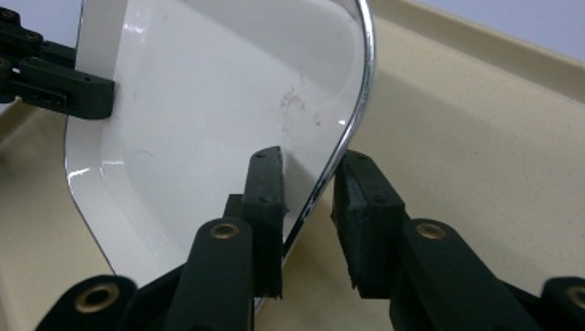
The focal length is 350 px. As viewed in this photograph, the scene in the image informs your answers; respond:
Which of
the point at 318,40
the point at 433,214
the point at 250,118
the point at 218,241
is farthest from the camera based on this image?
the point at 433,214

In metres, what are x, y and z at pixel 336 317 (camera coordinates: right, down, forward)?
(0.017, 0.059, 0.135)

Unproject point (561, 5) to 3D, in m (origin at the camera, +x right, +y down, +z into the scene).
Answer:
(0.127, -0.075, 0.165)

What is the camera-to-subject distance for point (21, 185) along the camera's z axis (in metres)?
0.22

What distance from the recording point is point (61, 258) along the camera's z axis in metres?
0.18

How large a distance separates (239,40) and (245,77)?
14mm

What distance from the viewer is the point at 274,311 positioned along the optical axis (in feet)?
0.47

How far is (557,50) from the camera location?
156mm

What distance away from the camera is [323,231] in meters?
0.15

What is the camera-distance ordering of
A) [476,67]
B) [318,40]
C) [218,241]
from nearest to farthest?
[218,241] → [318,40] → [476,67]

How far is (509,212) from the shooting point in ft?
0.44

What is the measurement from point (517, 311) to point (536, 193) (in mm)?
102

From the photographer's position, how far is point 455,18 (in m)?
0.16

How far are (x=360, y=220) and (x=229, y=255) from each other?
2.8 cm

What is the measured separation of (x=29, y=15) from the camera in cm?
32.0

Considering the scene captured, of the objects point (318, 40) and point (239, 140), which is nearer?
point (318, 40)

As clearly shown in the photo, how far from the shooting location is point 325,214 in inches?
6.07

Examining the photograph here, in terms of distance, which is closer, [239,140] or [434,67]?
[239,140]

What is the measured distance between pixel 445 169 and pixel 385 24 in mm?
88

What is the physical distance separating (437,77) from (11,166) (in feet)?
0.89

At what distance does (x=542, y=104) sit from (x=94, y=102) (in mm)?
206

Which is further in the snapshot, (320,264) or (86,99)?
(86,99)

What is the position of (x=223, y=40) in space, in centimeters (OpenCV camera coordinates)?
(-2.7, -4.8, 13.0)
